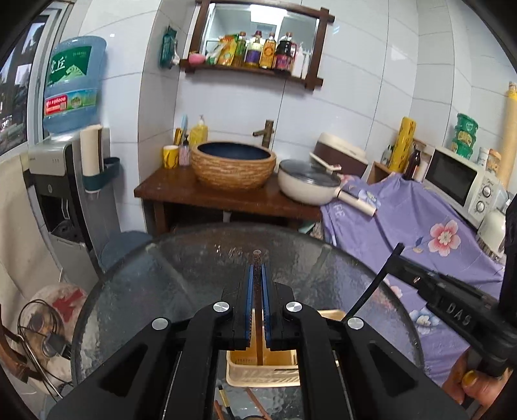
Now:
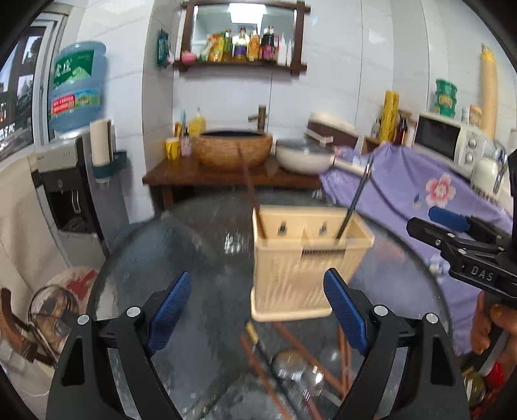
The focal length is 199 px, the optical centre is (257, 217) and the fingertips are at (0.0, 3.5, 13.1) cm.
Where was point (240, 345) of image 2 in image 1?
[212, 407]
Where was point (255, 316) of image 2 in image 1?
[229, 382]
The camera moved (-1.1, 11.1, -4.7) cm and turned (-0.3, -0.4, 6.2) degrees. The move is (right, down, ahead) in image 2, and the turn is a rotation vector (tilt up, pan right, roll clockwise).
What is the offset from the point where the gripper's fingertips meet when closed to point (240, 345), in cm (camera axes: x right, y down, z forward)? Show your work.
Match in image 1: (212, 407)
Lens distortion: too large to triangulate
Depth by eye ≈ 23.9 cm
Right of the camera ≈ -2.4 cm
Down from the camera ≈ 18.2 cm
From the fingertips = (right, down, depth) − fingertips = (-2.4, 18.2, 23.9) − (0.0, 3.5, 13.1) = (-2.4, 14.7, 10.8) cm
Is that point where the fingertips would close? no
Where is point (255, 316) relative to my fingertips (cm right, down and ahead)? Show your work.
Match in image 1: (229, 382)
Lens distortion: too large to triangulate
Depth by eye ≈ 27.8 cm
Right of the camera ≈ -0.3 cm
Down from the camera ≈ 15.3 cm
From the fingertips = (right, down, depth) − fingertips = (-0.3, 15.3, 27.8) − (0.0, 3.5, 13.1) = (-0.3, 11.8, 14.7) cm
Is that point where the fingertips would close? no
